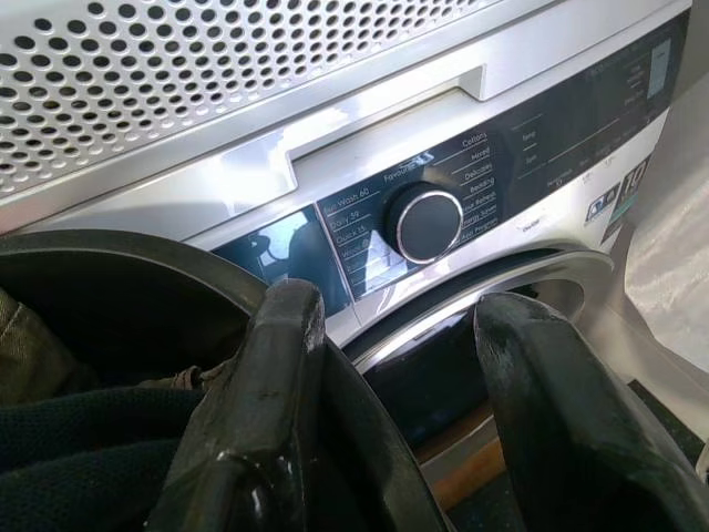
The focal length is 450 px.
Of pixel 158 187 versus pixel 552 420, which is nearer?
pixel 552 420

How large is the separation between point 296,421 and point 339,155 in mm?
219

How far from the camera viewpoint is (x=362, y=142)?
10.49 inches

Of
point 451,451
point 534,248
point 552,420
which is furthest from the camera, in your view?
point 451,451

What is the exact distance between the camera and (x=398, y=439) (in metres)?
0.09

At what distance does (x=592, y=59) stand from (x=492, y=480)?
578 mm

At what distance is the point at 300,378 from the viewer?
0.07 metres

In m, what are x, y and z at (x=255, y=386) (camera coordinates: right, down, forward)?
(-0.015, 0.018, 0.064)

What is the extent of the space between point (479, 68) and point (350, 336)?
204 mm

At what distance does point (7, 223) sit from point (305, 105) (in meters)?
0.14

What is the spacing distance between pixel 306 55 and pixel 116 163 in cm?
9.3

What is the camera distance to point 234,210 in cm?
24.8

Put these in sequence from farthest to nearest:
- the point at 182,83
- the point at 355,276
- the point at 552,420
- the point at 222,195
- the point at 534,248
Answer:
1. the point at 534,248
2. the point at 355,276
3. the point at 222,195
4. the point at 182,83
5. the point at 552,420

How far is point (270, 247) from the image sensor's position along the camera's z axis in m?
0.27

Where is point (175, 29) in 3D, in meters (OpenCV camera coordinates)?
(-0.063, -0.081, 0.154)

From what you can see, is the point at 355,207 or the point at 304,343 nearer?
the point at 304,343

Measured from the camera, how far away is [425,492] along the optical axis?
0.269ft

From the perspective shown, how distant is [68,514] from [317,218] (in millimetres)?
207

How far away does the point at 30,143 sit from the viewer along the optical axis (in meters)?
0.17

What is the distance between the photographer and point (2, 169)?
17.3 cm

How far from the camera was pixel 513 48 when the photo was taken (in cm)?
26.6

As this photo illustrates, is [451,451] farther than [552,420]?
Yes

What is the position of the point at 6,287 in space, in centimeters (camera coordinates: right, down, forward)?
(-14.2, 1.0, 18.0)
